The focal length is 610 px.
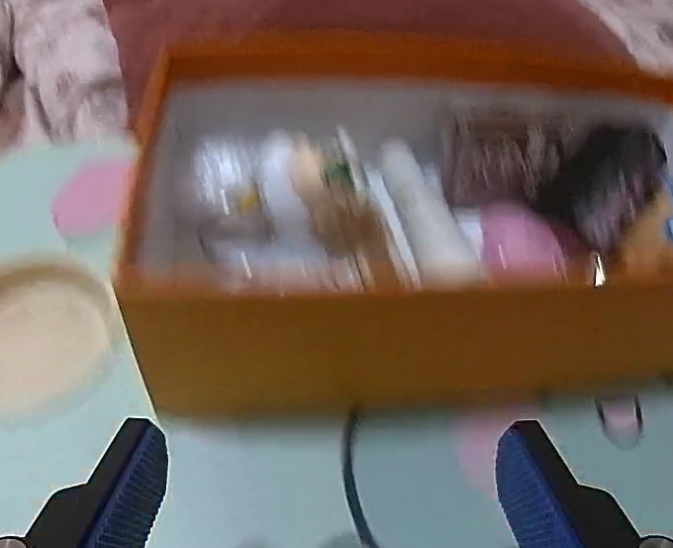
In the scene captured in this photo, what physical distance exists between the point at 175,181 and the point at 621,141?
7.42 inches

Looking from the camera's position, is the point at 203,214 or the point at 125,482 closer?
the point at 125,482

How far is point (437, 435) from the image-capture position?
192 millimetres

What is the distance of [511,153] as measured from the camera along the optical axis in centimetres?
25.0

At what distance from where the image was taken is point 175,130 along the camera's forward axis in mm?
239

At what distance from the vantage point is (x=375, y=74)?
240mm

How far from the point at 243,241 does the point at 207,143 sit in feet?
0.15

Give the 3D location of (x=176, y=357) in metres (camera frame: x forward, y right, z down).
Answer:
(0.161, -0.043, 0.023)

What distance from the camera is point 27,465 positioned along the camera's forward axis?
0.17 metres

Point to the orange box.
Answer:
(432, 343)

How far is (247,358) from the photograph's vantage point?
0.532 ft

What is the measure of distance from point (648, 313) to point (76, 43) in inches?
18.97

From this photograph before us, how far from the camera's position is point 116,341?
0.21 metres

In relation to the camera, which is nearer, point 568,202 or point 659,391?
point 659,391

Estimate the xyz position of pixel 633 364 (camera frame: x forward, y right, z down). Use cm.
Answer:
(19.5, 10.5, 3.2)

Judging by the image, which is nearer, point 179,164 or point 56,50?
point 179,164

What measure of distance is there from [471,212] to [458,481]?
119mm

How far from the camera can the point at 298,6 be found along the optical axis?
28.9 centimetres
